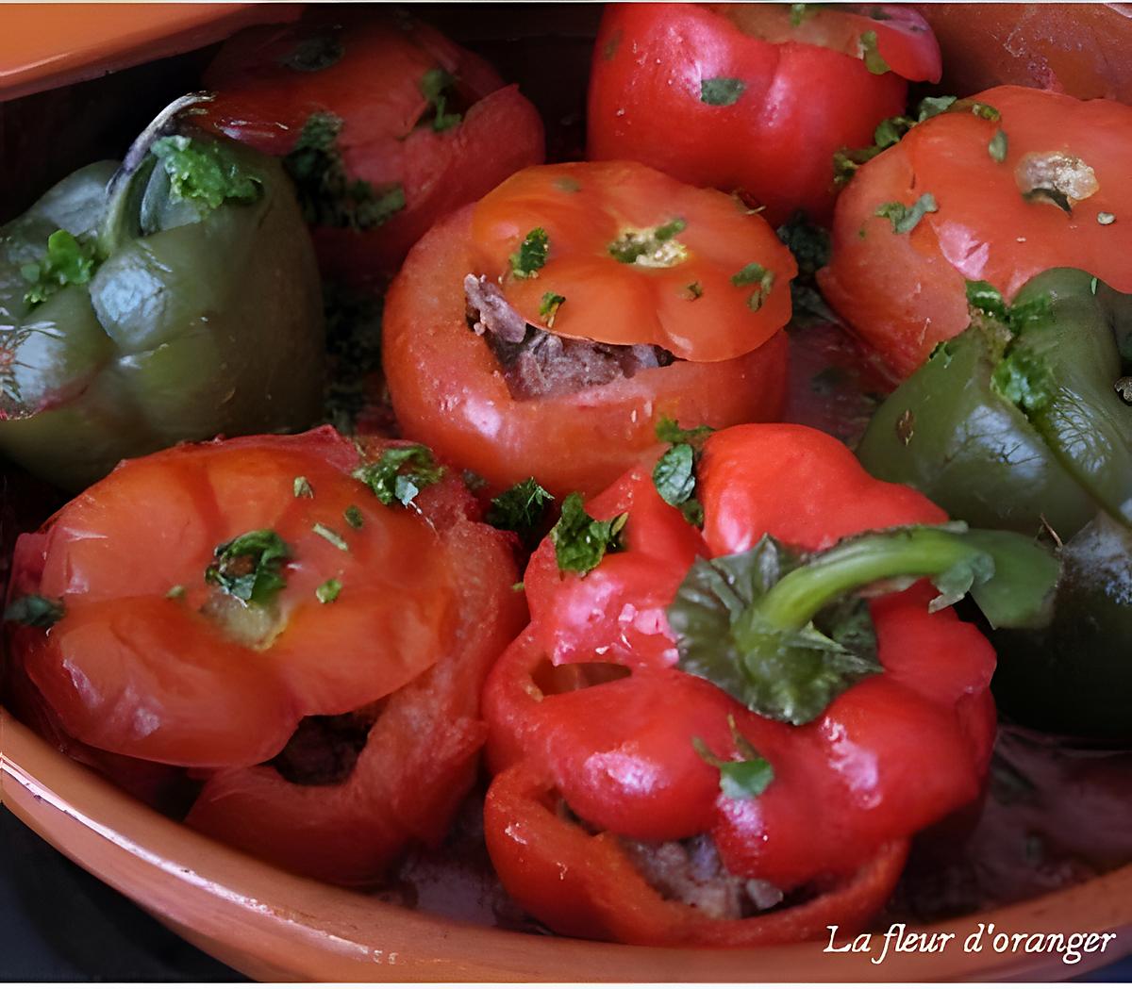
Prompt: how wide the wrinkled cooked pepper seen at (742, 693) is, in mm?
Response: Approximately 81 millimetres

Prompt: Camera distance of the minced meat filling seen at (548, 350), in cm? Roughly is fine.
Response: Approximately 35 centimetres

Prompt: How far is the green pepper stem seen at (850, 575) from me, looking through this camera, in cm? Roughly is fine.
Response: Approximately 28 centimetres

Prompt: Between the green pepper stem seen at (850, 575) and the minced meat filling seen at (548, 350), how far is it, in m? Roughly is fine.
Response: Approximately 0.10 metres

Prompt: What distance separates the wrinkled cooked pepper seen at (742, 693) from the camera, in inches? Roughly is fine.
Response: Approximately 12 inches

